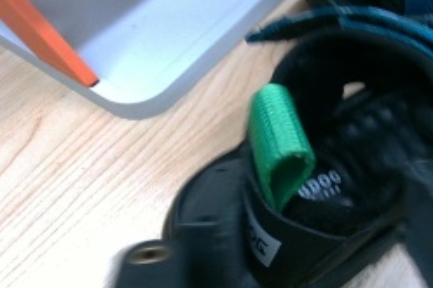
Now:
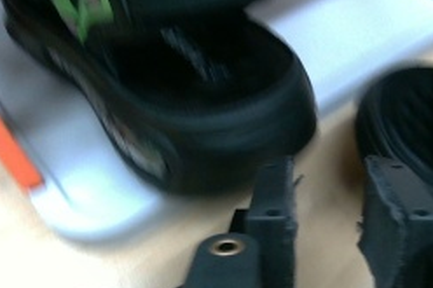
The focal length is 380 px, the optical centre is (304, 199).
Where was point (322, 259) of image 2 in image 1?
hidden
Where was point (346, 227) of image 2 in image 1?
hidden
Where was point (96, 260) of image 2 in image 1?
[151, 124]
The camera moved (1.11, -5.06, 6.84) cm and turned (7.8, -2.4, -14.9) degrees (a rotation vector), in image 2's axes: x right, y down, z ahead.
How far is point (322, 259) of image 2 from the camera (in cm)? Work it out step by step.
Match in image 1: hidden, so can't triangulate
Estimated depth ≈ 14.1 cm
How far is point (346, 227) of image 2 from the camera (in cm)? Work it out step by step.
Match in image 1: hidden, so can't triangulate
Estimated depth ≈ 14.9 cm
